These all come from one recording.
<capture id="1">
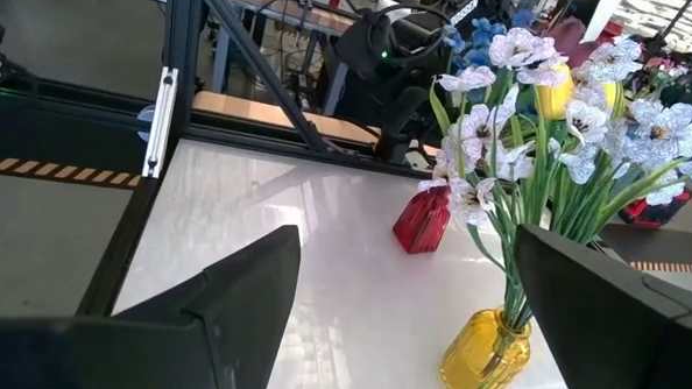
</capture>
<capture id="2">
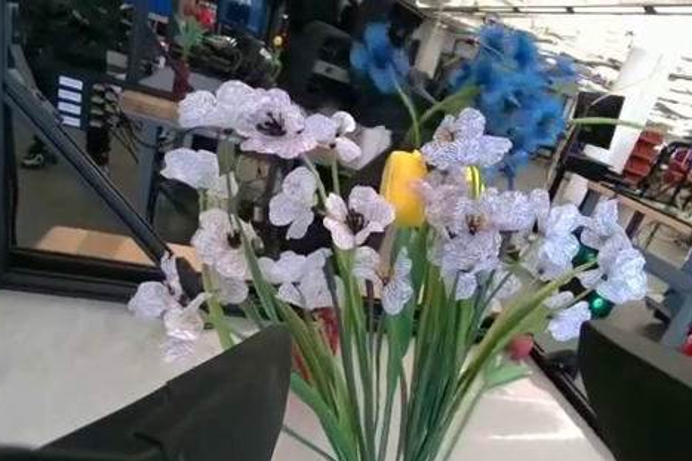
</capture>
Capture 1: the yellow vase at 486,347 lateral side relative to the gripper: right
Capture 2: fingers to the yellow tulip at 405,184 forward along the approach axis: 0.16 meters
